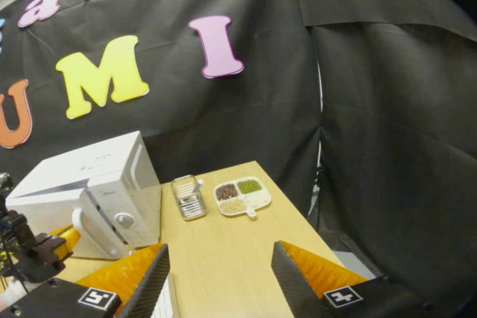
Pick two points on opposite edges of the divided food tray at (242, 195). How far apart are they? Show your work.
True size ≈ 17.1 cm
Edges: (214, 196), (271, 196)
Size in the image = 271 - 214 = 57 px
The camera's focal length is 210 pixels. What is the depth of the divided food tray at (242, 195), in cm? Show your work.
Distance from the camera = focal length × true size / size in the image = 210 × 17.1 / 57 = 63.0 cm
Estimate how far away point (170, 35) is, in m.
0.635
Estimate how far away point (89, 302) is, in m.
0.055
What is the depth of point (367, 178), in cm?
71.2
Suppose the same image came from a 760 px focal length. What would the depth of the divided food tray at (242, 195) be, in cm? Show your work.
Distance from the camera = focal length × true size / size in the image = 760 × 17.1 / 57 = 228.0 cm
